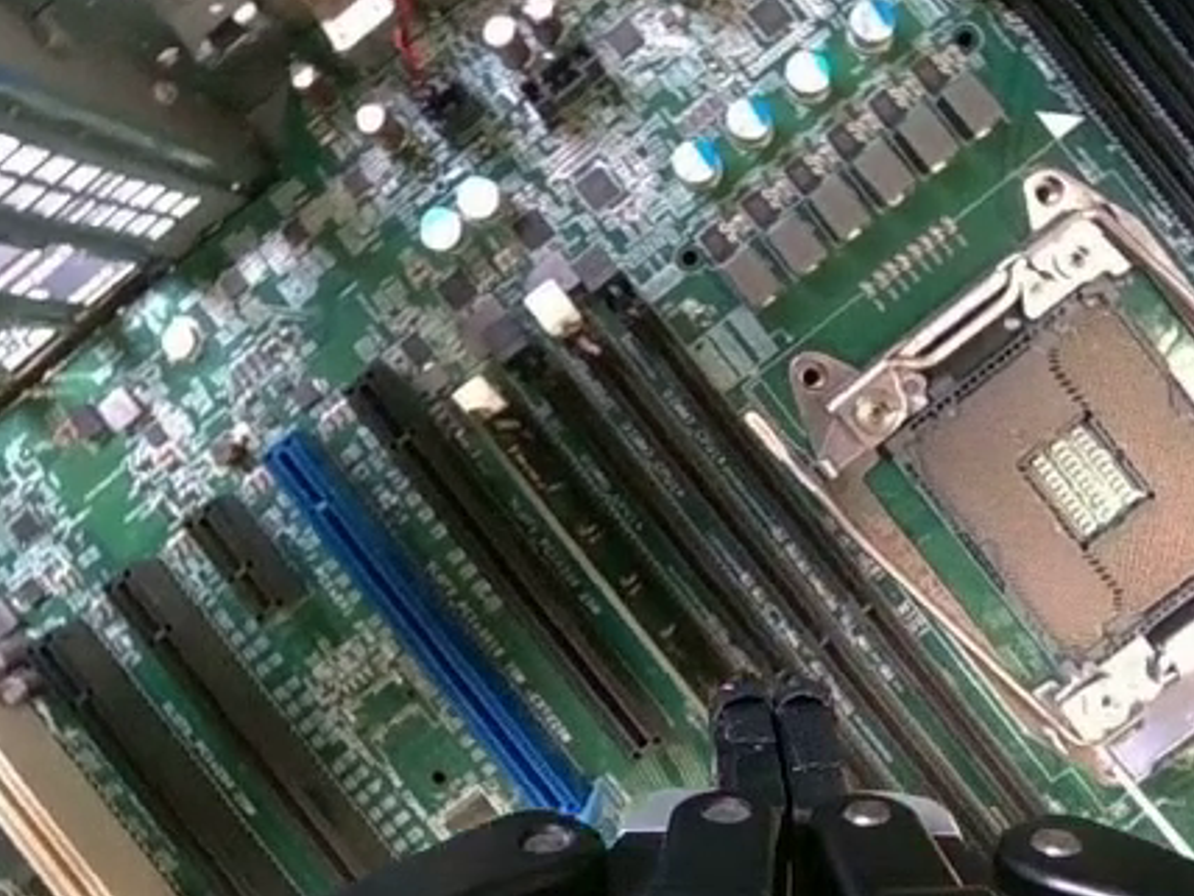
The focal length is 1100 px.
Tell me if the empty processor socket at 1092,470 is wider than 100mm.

no

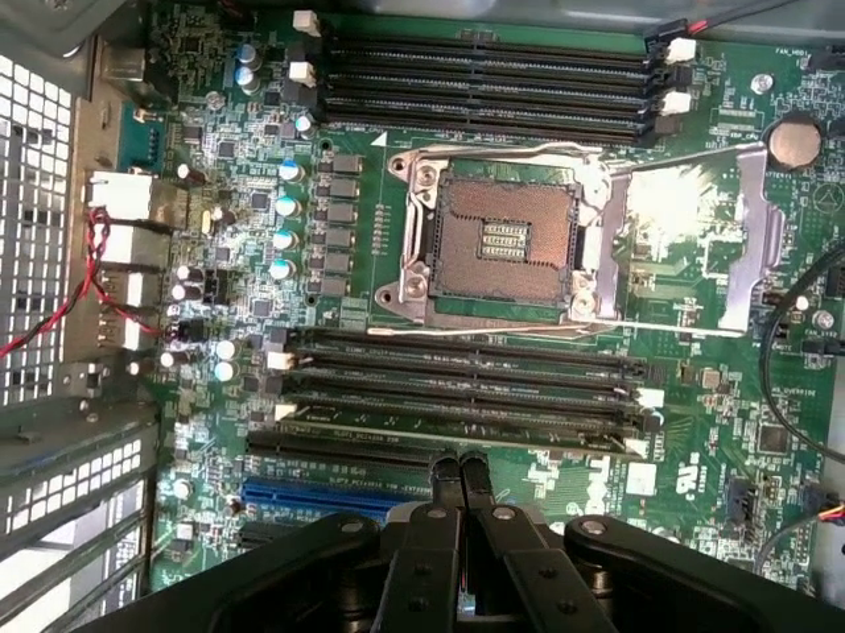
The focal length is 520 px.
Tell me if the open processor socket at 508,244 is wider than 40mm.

yes

